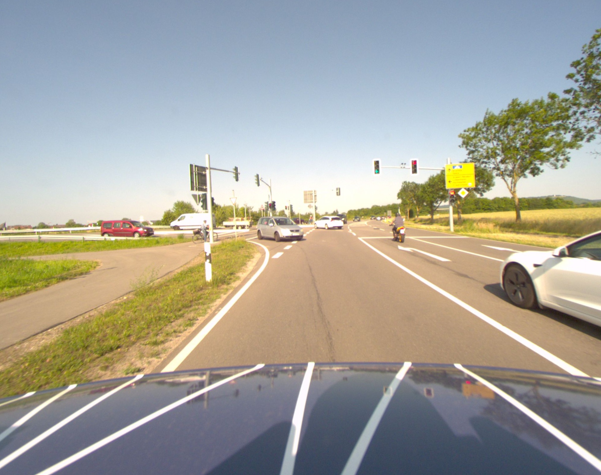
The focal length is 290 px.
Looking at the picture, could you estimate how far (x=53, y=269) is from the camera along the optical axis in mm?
12743

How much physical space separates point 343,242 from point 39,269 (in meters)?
14.7

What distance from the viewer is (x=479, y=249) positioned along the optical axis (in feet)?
41.3

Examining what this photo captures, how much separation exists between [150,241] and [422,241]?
20.6 metres

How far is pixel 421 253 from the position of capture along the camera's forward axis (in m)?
11.7

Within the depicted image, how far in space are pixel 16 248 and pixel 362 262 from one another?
29.7m

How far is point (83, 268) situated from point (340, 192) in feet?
127

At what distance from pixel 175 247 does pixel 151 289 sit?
1386cm

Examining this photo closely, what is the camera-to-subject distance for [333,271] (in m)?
8.65

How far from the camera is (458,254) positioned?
11032 millimetres

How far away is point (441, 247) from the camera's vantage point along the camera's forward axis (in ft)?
44.3

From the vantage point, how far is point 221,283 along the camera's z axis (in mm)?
7072

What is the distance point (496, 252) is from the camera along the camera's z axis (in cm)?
1181

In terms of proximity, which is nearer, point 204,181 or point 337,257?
point 337,257

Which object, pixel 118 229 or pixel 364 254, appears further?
pixel 118 229

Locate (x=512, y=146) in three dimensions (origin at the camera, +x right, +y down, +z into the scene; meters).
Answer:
(18.84, -8.06, 24.00)

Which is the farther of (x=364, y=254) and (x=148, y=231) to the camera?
(x=148, y=231)

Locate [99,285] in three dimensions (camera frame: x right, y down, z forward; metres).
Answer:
(-6.20, 1.47, 9.25)

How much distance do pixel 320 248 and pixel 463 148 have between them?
24060 millimetres

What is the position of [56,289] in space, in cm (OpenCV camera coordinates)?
(-737, 156, 911)

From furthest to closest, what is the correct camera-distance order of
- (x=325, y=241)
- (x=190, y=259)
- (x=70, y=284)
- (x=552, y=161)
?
(x=552, y=161) → (x=325, y=241) → (x=190, y=259) → (x=70, y=284)

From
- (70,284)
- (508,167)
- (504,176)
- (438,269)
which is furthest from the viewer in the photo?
(504,176)

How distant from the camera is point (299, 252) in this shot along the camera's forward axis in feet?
44.0
